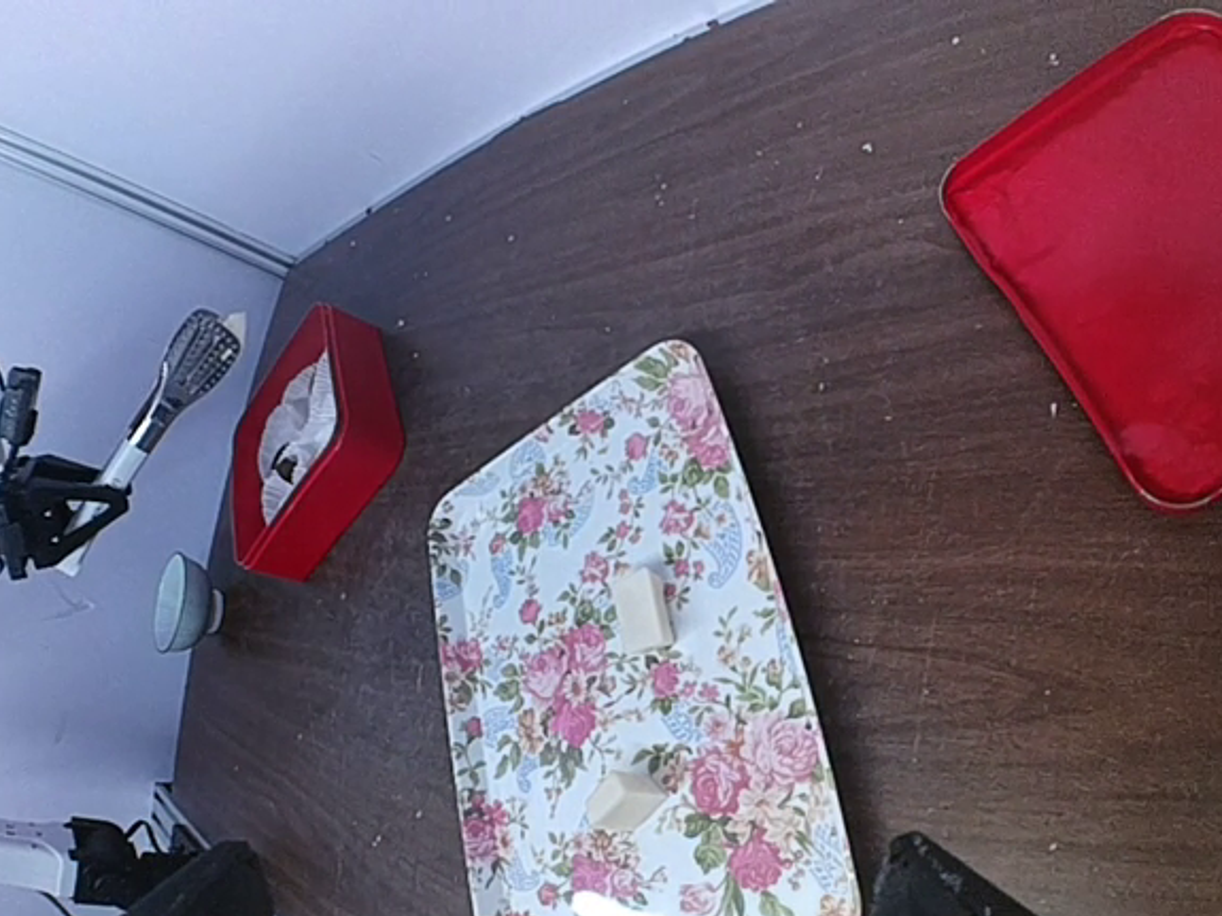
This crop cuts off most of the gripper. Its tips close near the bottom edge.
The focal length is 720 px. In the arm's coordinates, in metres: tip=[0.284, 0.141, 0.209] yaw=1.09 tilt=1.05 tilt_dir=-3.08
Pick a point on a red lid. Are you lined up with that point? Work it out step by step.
Red lid: pixel (1093, 207)
Where the gripper would land if lowered straight down: (934, 813)
Error right in the image ≈ 0.131 m
Error up in the image ≈ 0.215 m
Image right, in the arm's axes = (cos(yaw), sin(yaw)) = (cos(1.09), sin(1.09)) = (0.462, 0.887)
Image up, in the arm's axes = (-sin(yaw), cos(yaw)) = (-0.887, 0.462)
Move = error right × image right + error up × image up = 0.131 × (0.462, 0.887) + 0.215 × (-0.887, 0.462) = (-0.130, 0.216) m
Target = tip + move = (0.284, 0.141) + (-0.130, 0.216) = (0.154, 0.357) m
Length of the move = √((-0.130)² + 0.216²) = 0.252 m
Lined up (within 0.02 m)? 0.252 ≥ 0.02, so no
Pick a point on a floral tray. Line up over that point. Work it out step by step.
Floral tray: pixel (734, 883)
Where the gripper would land if lowered straight down: (934, 813)
Error right in the image ≈ -0.088 m
Error up in the image ≈ -0.022 m
Image right, in the arm's axes = (cos(yaw), sin(yaw)) = (cos(1.09), sin(1.09)) = (0.462, 0.887)
Image up, in the arm's axes = (-sin(yaw), cos(yaw)) = (-0.887, 0.462)
Move = error right × image right + error up × image up = -0.088 × (0.462, 0.887) + (-0.022) × (-0.887, 0.462) = (-0.021, -0.088) m
Target = tip + move = (0.284, 0.141) + (-0.021, -0.088) = (0.263, 0.053) m
Length of the move = √((-0.021)² + (-0.088)²) = 0.090 m
Lined up before moving (within 0.02 m)? 0.090 ≥ 0.02, so no
